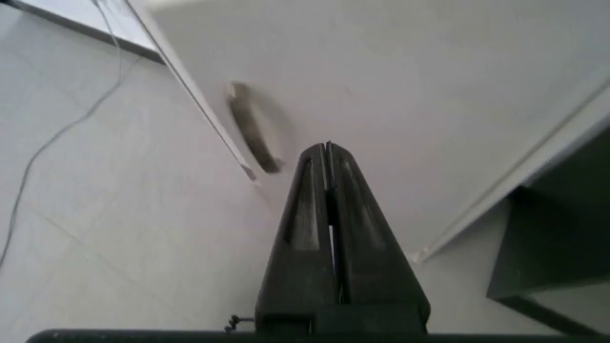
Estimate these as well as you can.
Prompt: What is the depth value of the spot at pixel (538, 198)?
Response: 70.3cm

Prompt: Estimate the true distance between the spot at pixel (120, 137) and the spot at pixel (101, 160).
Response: 10.0cm

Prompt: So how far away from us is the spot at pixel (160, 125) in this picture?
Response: 109.5cm

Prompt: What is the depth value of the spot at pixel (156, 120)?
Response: 110.6cm

